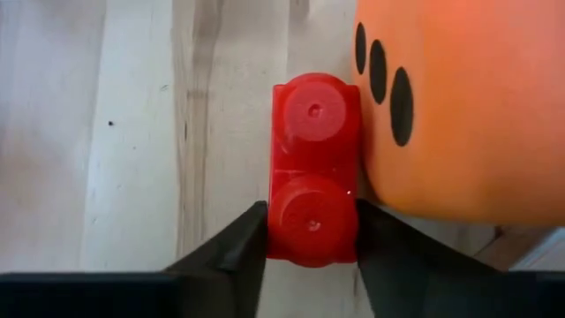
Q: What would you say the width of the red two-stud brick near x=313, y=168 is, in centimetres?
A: around 2.8 centimetres
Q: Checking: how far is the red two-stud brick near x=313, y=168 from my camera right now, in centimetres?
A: around 9.0 centimetres
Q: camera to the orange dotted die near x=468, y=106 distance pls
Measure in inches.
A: around 1.8 inches
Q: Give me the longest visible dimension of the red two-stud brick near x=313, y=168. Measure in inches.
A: around 2.3 inches
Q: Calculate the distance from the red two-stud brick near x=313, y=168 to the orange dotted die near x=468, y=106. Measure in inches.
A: around 2.0 inches
